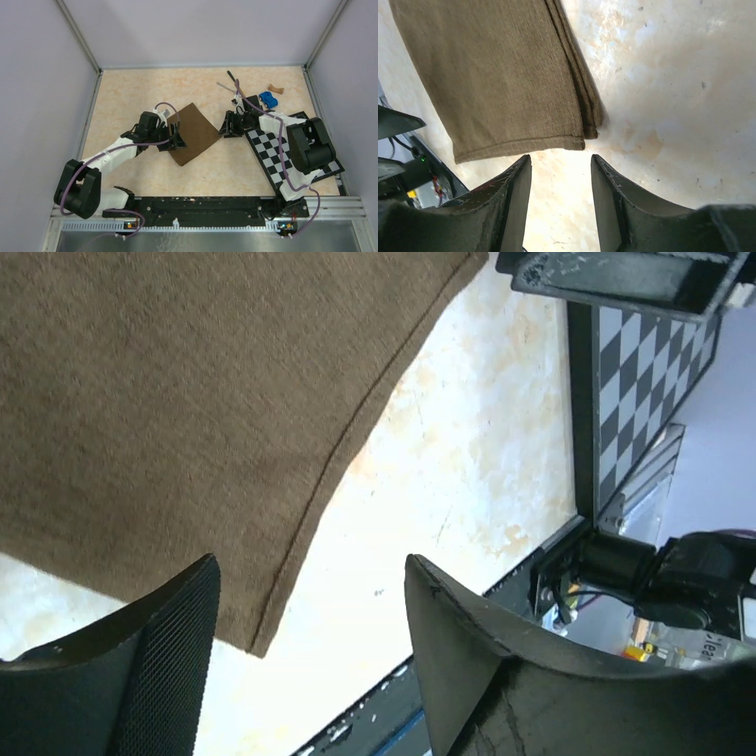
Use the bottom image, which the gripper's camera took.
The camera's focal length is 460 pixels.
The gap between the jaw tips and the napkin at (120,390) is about 3 in.
